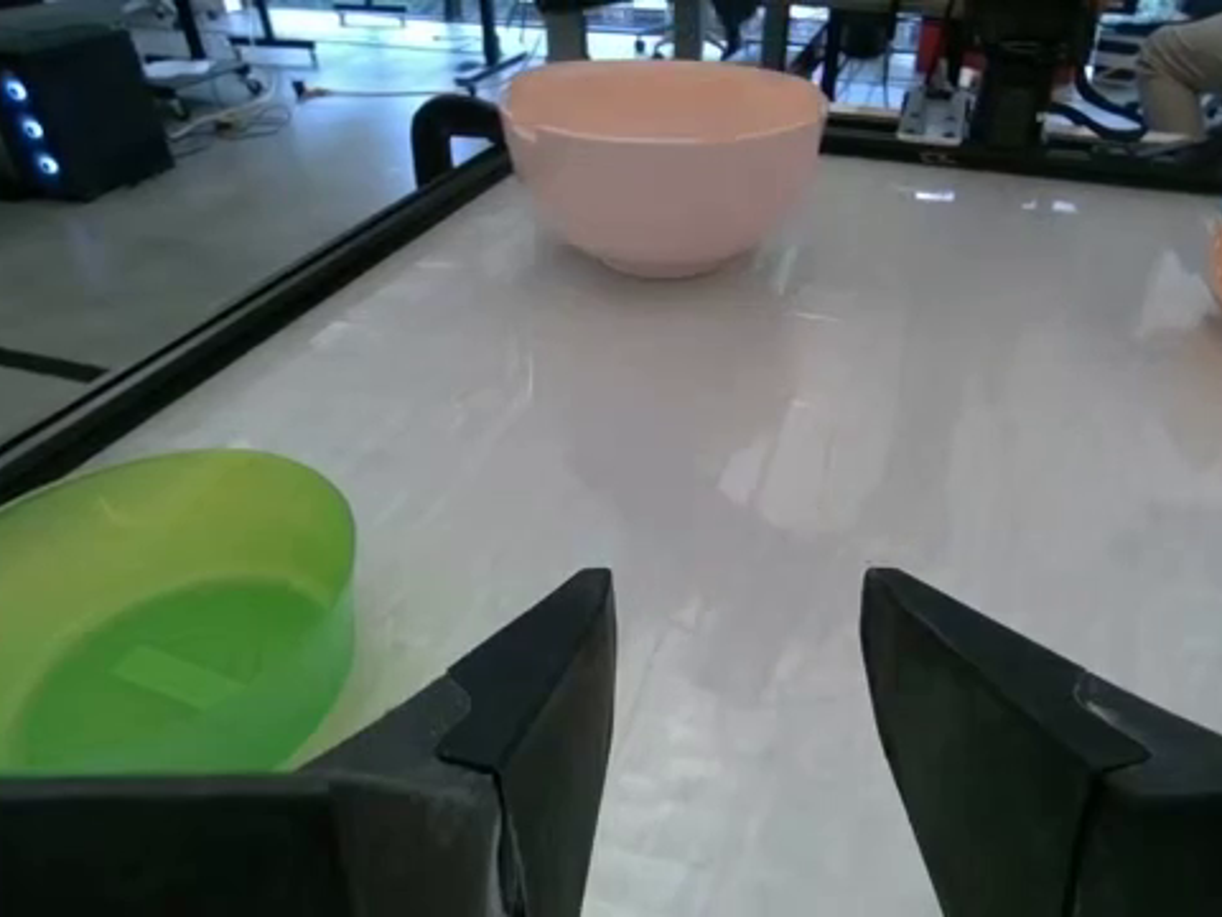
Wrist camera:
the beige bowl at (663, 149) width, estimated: 164 millimetres
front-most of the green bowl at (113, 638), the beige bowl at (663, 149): the green bowl
